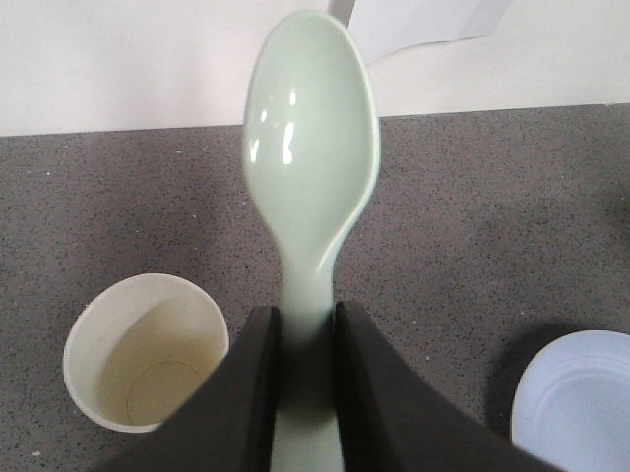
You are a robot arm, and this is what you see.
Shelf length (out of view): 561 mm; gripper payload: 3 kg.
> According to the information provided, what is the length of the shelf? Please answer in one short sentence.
The length of the shelf is 561 mm.
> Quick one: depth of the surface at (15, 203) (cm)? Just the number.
45.1
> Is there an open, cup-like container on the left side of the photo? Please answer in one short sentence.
Yes, there is an open, cup-like container on the left side.
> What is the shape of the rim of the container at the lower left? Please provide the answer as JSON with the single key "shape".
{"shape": "round"}
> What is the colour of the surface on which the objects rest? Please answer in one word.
Grey
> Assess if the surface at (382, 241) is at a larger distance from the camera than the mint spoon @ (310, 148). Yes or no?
yes
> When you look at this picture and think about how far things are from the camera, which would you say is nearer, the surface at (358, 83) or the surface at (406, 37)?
surface at (358, 83)
